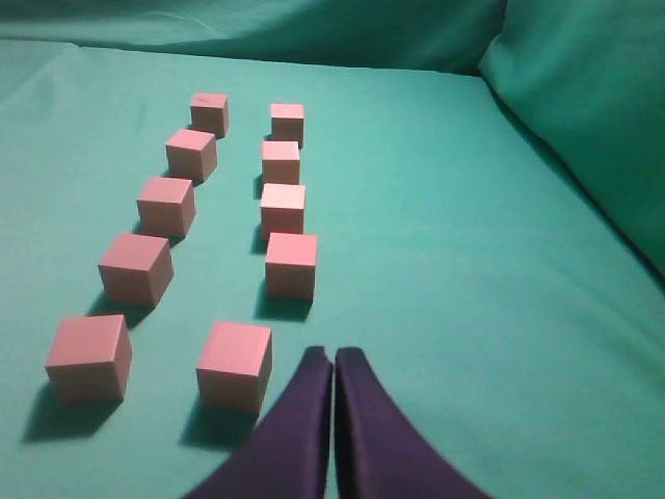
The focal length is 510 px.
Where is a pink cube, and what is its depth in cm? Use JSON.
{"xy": [234, 368], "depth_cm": 22.8}
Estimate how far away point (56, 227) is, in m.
0.347
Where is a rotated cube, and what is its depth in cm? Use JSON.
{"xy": [167, 207], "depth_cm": 33.9}
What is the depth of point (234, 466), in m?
0.071
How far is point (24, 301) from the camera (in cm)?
29.0
